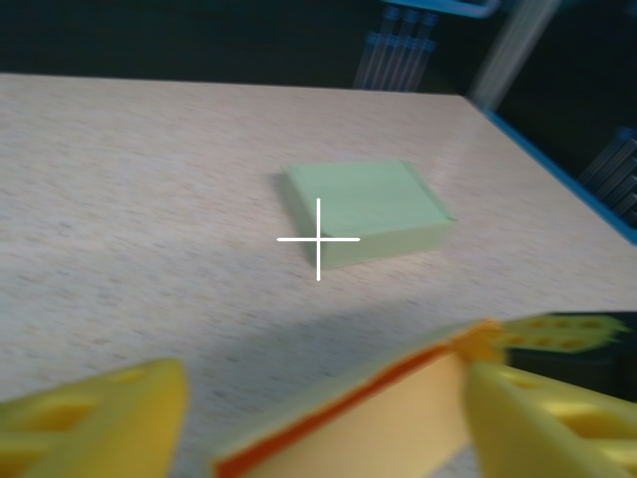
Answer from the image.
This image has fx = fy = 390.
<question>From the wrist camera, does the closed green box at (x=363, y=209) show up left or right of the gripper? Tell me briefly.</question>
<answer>Going by the photo, right.</answer>
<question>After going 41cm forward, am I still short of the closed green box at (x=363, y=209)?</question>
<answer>No.</answer>
